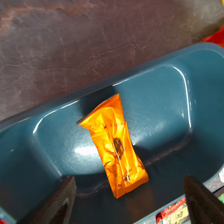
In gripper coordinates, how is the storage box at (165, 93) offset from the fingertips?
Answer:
The fingertips need to go 5.2 centimetres to the right, 2.8 centimetres up and 11.0 centimetres forward.
